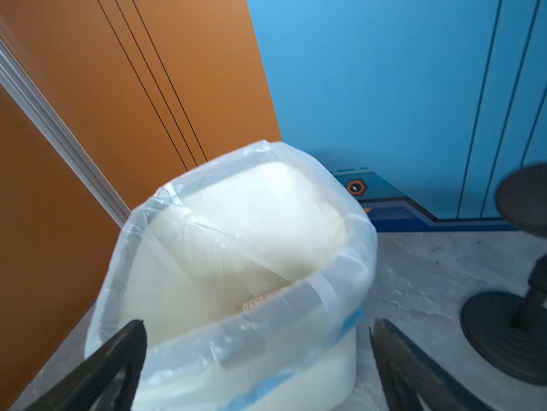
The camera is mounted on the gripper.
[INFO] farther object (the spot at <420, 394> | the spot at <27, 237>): The spot at <27, 237>.
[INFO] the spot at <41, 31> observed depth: 45.2cm.
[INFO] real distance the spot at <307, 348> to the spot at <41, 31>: 74.3cm.
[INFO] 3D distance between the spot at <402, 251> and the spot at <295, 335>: 43.4cm.
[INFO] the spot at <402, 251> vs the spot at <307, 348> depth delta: 34.6cm.
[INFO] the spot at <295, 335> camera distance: 14.4cm.
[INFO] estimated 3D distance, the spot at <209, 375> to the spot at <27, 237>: 71.6cm.
